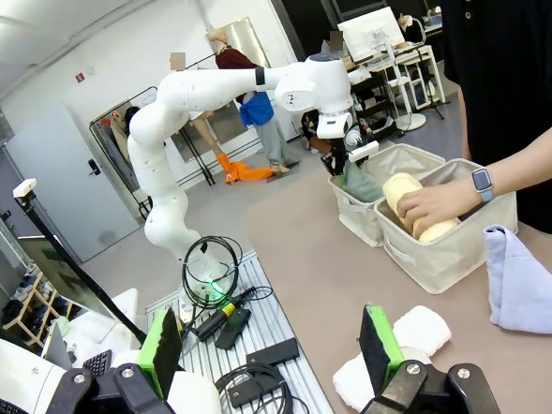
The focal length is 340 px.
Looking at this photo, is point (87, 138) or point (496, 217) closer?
point (496, 217)

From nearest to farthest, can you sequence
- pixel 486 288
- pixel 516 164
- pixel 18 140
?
pixel 516 164, pixel 486 288, pixel 18 140

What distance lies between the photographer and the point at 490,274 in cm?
50.0

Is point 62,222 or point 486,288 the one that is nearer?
point 486,288

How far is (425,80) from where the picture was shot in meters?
3.707

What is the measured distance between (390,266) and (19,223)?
184.60 inches

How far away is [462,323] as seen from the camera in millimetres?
553

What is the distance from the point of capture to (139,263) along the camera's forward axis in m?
3.310

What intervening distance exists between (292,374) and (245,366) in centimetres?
13.7

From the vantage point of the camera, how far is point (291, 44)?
14.159 feet

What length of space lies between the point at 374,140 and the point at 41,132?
161.80 inches

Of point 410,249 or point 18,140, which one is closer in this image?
point 410,249

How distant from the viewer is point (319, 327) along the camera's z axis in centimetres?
70.9

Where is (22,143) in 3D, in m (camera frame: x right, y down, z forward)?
(-3.128, -0.799, 3.317)

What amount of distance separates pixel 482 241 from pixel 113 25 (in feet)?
14.365

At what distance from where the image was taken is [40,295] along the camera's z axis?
8.154 feet

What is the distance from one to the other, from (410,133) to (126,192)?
3.594 m

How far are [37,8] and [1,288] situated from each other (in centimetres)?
234.7

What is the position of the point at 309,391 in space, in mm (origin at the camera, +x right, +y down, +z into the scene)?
(81, 440, 725)

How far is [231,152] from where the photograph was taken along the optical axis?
14.627ft

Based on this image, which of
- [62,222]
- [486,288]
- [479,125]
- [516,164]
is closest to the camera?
[516,164]

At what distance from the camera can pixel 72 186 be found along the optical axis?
12.281 feet

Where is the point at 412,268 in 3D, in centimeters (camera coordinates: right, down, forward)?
(29.0, 12.9, 67.2)
